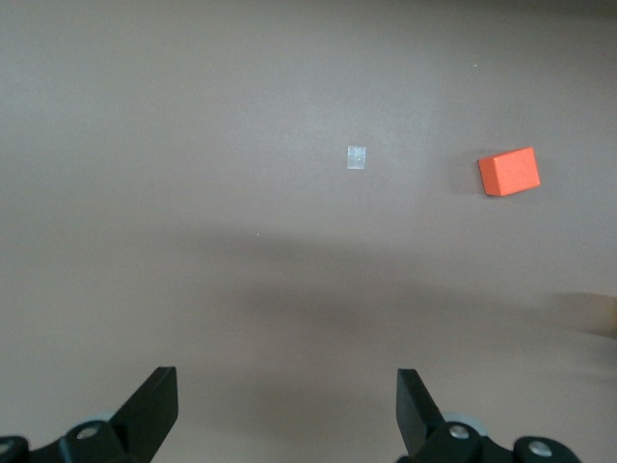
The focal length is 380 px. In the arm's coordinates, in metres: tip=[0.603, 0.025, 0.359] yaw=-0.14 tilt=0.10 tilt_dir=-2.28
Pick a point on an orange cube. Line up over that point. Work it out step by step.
Orange cube: pixel (508, 173)
Going straight down, the gripper lands at: (317, 236)
Offset right in the image ≈ 0.237 m
Offset up in the image ≈ 0.083 m
Image right, in the arm's axes = (cos(yaw), sin(yaw)) = (cos(-0.14), sin(-0.14)) = (0.990, -0.140)
Image up, in the arm's axes = (-sin(yaw), cos(yaw)) = (0.140, 0.990)
Move = offset right × image right + offset up × image up = 0.237 × (0.990, -0.140) + 0.083 × (0.140, 0.990) = (0.246, 0.049) m
Goal = tip + move = (0.603, 0.025) + (0.246, 0.049) = (0.849, 0.074) m
Distance to move = √(0.246² + 0.049²) = 0.251 m
Lined up already (within 0.02 m)? 0.251 ≥ 0.02, so no
